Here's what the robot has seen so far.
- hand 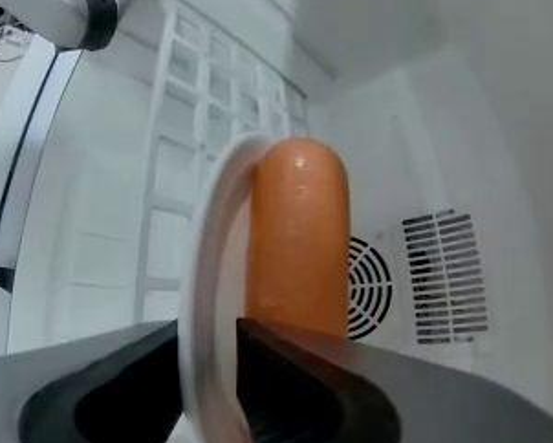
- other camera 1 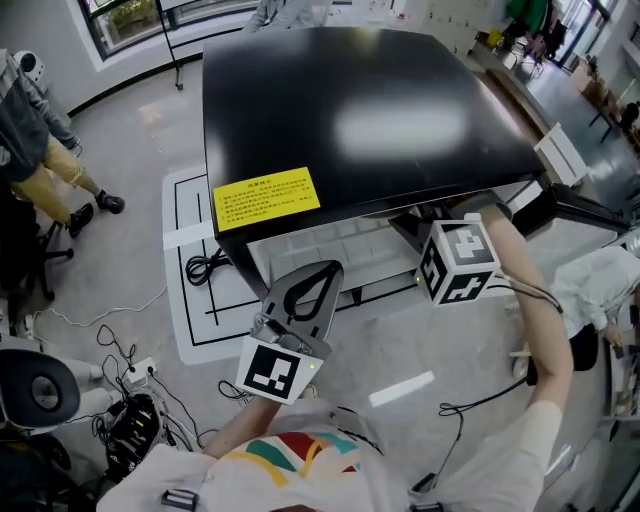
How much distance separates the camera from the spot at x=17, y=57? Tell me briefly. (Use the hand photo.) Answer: The camera is 750 millimeters from the spot at x=17, y=57.
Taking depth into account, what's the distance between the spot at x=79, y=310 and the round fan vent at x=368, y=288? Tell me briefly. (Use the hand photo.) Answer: They're about 303 millimeters apart.
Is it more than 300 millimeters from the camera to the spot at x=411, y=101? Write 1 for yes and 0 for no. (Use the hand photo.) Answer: 0
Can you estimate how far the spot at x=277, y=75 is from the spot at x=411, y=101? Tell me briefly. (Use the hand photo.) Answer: 114 millimeters or so.
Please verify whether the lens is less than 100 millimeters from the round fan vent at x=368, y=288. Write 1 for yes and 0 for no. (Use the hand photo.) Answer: 0
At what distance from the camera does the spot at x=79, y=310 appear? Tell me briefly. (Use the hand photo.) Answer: About 266 millimeters from the camera.
